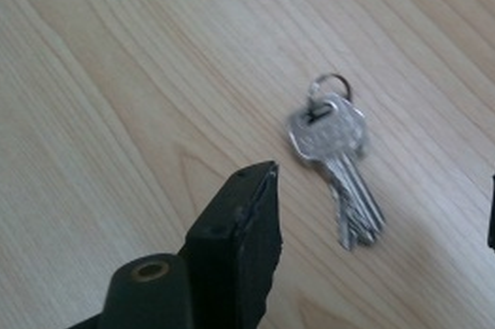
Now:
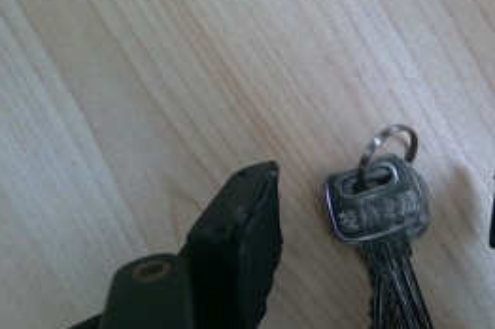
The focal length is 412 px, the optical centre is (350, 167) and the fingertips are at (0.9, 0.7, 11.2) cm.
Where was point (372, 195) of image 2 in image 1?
[321, 123]
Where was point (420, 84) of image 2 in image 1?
[346, 51]
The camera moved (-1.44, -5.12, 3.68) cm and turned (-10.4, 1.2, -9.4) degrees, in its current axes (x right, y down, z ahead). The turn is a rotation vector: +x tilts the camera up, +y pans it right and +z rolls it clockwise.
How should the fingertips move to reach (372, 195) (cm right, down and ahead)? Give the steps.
In image 1: (321, 123)
Lens distortion: small
Without the rotation = (321, 123) rotated by (10.4, -1.2, 9.4) degrees = (325, 40)
Shift in y = 40 - 195 = -155 px
Pixels from centre = 40 - 167 = -127 px
Depth = (focal length · move down - pixels from centre · move ahead) / shift = (412 · (-5.12) - (-127) · 3.68) / (-155) = (-2109.44 - (-467.36)) / (-155) = -1642.08 / (-155) = 10.6 cm
Right of the camera = (x - centre x) · depth / focal length = (372 - 350) · 10.6 / 412 = 0.6 cm
Down from the camera = (y - centre y) · depth / focal length = (195 - 167) · 10.6 / 412 = 0.7 cm
Offset = (right, down, depth) - fingertips = (0.6, 0.7, 10.6) - (0.9, 0.7, 11.2) = (-0.3, 0.0, -0.6) cm
If I closed now, would that point be between the fingertips? yes
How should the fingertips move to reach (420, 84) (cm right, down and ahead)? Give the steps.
In image 1: (346, 51)
Lens distortion: small
Without the rotation = (346, 51) rotated by (10.4, -1.2, 9.4) degrees = (364, -34)
Shift in y = -34 - 84 = -118 px
Pixels from centre = -34 - 167 = -201 px
Depth = (focal length · move down - pixels from centre · move ahead) / shift = (412 · (-5.12) - (-201) · 3.68) / (-118) = (-2109.44 - (-739.68)) / (-118) = -1369.76 / (-118) = 11.6 cm
Right of the camera = (x - centre x) · depth / focal length = (420 - 350) · 11.6 / 412 = 2.0 cm
Down from the camera = (y - centre y) · depth / focal length = (84 - 167) · 11.6 / 412 = -2.3 cm
Offset = (right, down, depth) - fingertips = (2.0, -2.3, 11.6) - (0.9, 0.7, 11.2) = (1.1, -3.0, 0.4) cm
If I closed now, would that point be between the fingertips? no
